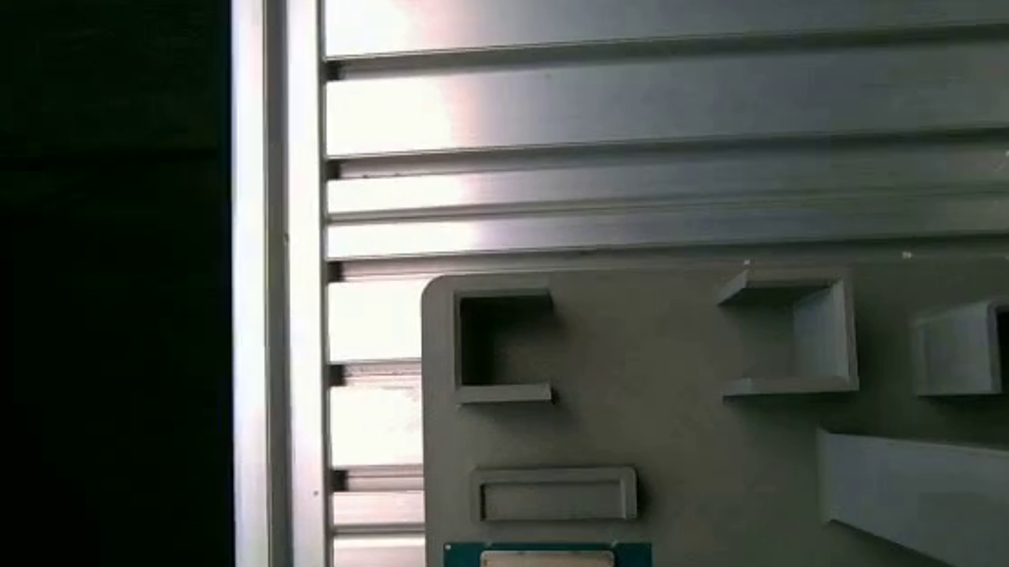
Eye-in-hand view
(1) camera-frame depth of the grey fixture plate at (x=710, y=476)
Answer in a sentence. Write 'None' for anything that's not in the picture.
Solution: From the lens, the grey fixture plate at (x=710, y=476) is about 10.2 inches away.
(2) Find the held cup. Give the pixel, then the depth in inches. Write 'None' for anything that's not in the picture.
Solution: None
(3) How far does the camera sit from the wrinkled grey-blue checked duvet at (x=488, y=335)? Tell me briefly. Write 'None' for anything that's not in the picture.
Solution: None
